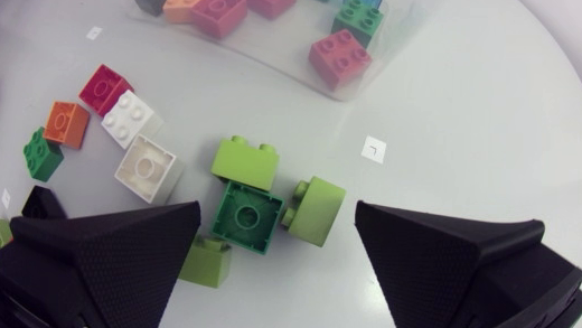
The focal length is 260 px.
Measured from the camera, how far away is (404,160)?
16.6cm

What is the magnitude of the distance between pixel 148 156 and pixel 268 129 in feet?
0.26

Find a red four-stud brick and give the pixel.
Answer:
(338, 57)

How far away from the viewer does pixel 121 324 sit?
0.04 meters

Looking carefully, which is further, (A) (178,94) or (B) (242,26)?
(A) (178,94)

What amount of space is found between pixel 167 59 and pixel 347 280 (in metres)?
0.20

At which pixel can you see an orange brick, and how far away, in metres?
[65,122], 0.133 metres

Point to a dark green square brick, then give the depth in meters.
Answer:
(244, 217), 0.134 meters

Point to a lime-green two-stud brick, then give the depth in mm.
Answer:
[246,161], 127 mm

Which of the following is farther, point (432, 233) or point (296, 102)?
point (296, 102)

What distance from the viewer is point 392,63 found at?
184 millimetres

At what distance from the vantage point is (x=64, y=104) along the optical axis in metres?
0.13

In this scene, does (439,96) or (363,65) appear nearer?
(363,65)

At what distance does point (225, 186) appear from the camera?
15.3cm

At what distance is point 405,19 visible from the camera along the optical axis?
0.08 meters

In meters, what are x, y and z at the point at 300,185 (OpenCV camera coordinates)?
(0.005, 0.011, 0.130)

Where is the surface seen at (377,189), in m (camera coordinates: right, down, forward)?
(0.057, 0.017, 0.160)

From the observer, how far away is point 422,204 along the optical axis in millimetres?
160

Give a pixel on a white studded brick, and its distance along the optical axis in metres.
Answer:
(134, 116), 0.137 metres

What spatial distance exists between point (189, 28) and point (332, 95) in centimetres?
11.9

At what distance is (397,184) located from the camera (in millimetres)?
162

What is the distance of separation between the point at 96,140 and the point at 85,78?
6.8 centimetres
